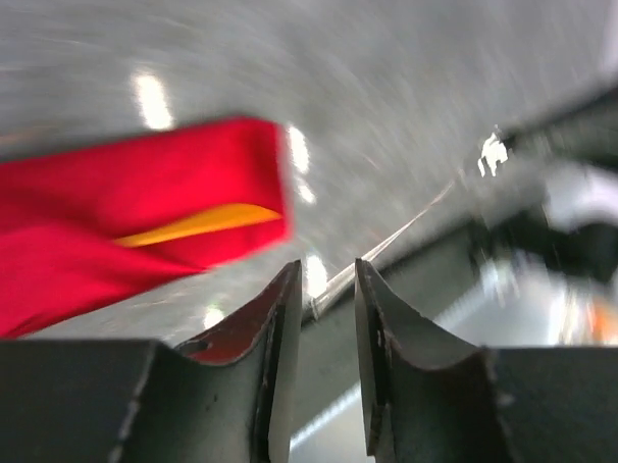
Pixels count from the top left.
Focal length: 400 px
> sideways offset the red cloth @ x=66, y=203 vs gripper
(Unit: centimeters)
About 12.4cm left, I think.
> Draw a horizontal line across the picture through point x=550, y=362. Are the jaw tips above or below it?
In the picture, the jaw tips are above point x=550, y=362.
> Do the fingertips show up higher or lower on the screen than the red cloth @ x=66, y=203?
In the picture, the fingertips appear lower than the red cloth @ x=66, y=203.
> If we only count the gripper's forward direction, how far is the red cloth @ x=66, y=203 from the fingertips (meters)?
0.045m from the fingertips.
